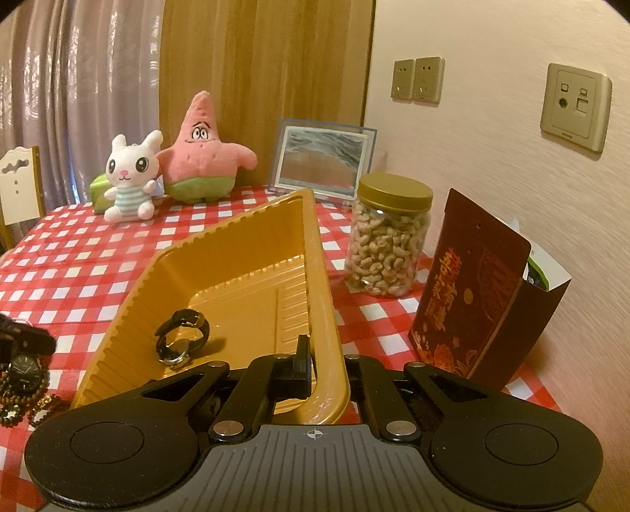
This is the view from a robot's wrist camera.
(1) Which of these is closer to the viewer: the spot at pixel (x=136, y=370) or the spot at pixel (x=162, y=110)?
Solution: spot at pixel (x=136, y=370)
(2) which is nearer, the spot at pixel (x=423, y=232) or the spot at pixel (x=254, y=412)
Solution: spot at pixel (x=254, y=412)
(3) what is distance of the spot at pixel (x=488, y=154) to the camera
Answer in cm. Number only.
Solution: 31.6
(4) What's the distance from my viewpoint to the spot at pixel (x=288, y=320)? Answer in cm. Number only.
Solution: 22.3
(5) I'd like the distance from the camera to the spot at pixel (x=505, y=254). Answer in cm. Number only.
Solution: 15.9
